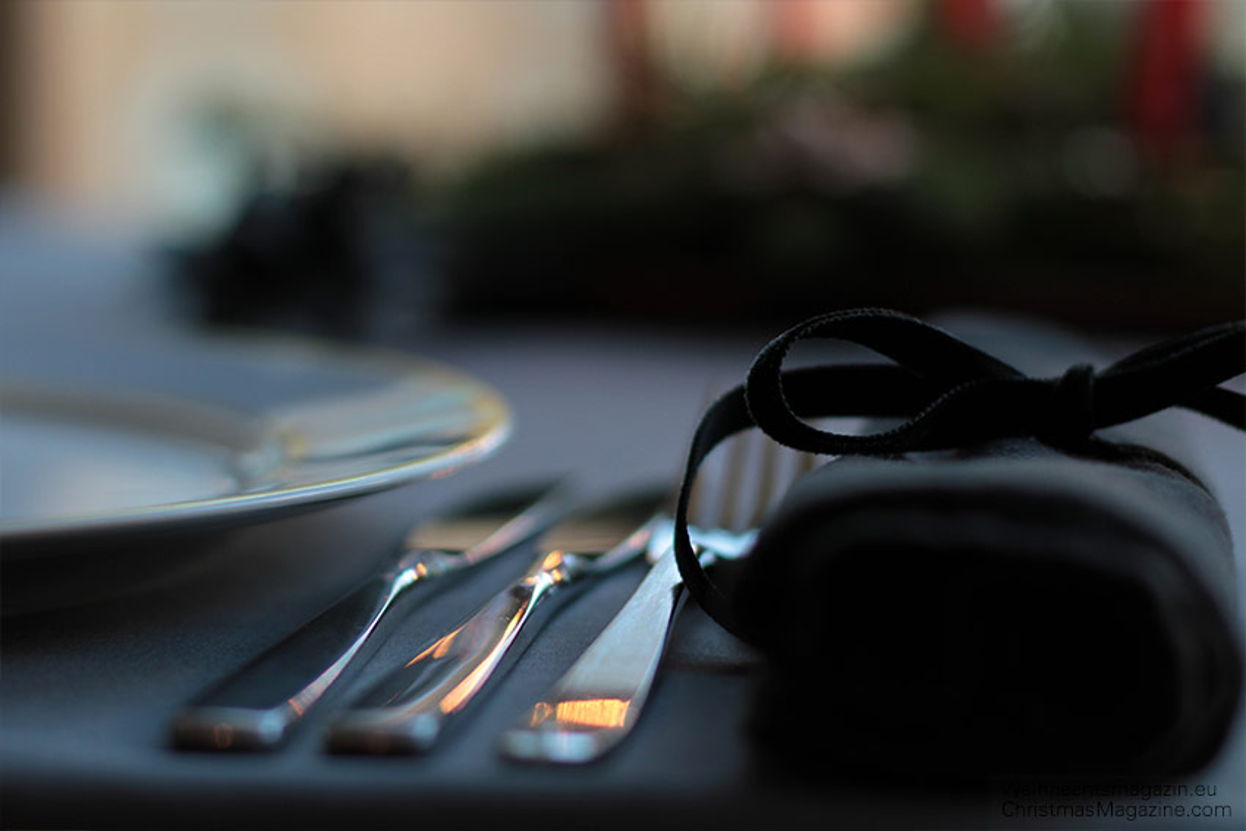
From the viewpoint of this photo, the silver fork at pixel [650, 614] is 34.1 centimetres away.
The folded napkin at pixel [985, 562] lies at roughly 27.3 centimetres from the camera.
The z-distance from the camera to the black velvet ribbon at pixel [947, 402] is 33.2 centimetres.
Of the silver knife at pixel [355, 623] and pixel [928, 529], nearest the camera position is pixel [928, 529].
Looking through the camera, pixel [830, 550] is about 27.8 centimetres away.
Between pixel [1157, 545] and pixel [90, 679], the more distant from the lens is pixel [90, 679].
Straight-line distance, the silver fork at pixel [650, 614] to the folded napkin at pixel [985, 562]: 8.6 centimetres.
